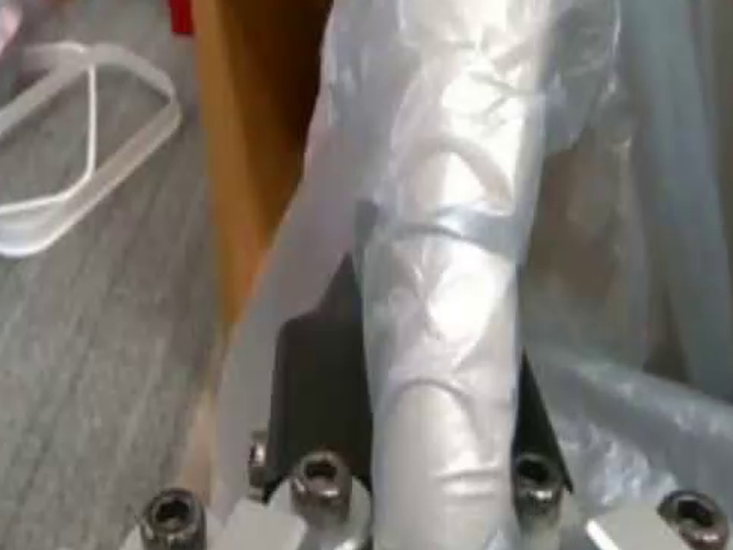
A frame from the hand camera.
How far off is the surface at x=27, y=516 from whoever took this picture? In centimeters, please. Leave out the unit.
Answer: 49.4
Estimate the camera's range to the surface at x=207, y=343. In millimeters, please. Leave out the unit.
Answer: 599
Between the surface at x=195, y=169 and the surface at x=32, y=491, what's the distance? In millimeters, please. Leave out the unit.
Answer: 311
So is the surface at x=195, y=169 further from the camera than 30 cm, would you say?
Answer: yes
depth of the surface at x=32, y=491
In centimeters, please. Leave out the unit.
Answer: 50.6
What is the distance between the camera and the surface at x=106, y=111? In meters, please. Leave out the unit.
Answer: 0.787
